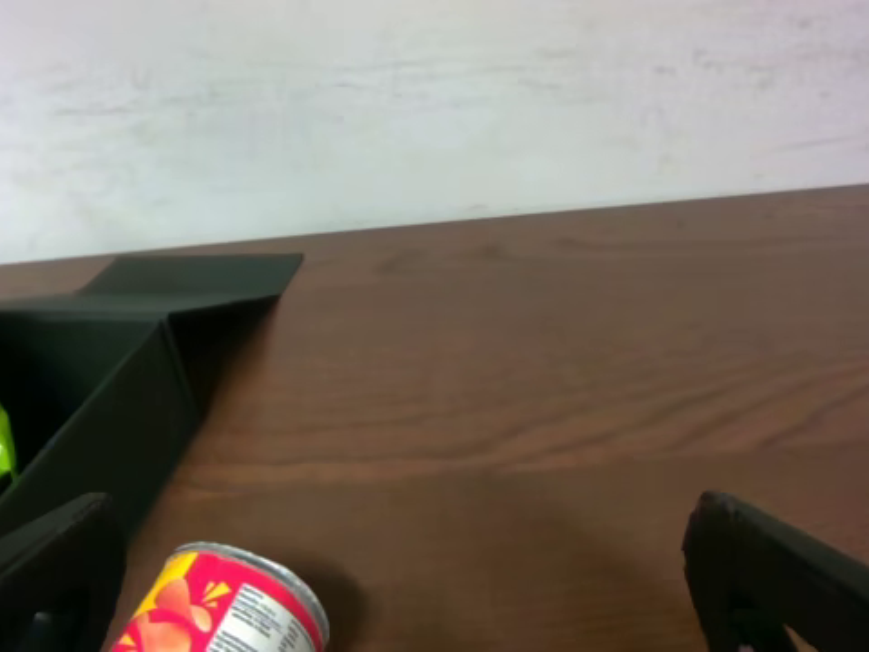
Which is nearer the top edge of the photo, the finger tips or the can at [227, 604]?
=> The finger tips are closer to the top edge than the can at [227, 604].
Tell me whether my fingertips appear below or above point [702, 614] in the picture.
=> In the picture, the fingertips are above point [702, 614].
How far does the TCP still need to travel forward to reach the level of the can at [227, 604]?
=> 63 millimeters or so.
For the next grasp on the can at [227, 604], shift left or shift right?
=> Left, no doubt.
